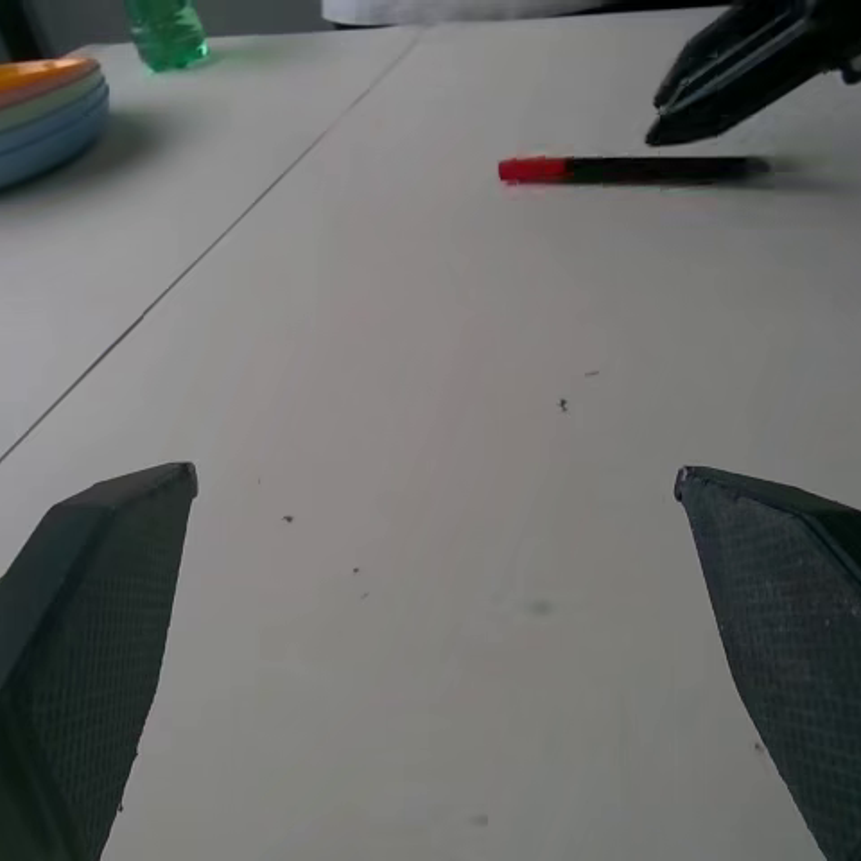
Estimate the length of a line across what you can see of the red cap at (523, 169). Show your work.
Actual span: about 3.0 cm
Endpoints: (499, 169), (569, 169)
Apparent span = 569 - 499 = 70 px
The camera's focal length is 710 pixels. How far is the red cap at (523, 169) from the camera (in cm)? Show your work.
Distance = focal length * actual span / apparent span = 710 * 3.0 / 70 = 30.4 cm
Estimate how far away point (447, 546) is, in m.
0.17
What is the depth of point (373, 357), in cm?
23.3
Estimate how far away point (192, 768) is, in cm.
13.8
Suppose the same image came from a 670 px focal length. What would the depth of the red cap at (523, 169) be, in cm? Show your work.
Distance = focal length * actual span / apparent span = 670 * 3.0 / 70 = 28.7 cm
